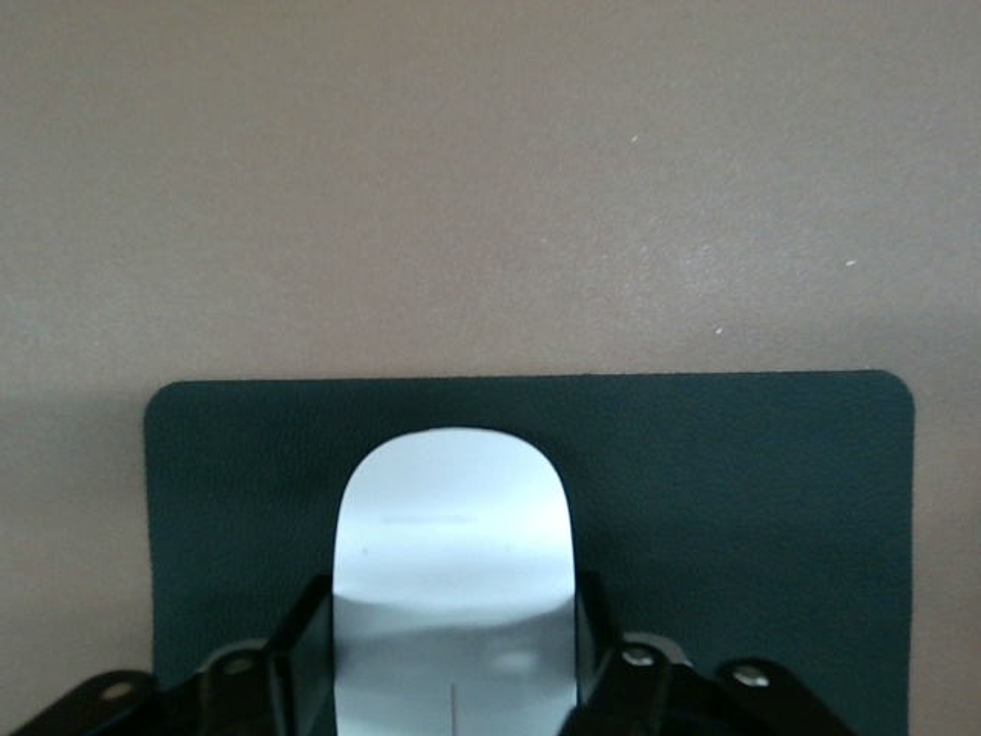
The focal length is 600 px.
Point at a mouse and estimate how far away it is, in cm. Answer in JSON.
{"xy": [456, 569], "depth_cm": 14.0}
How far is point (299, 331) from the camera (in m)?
0.155
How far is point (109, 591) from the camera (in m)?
0.158
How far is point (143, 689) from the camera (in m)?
0.108
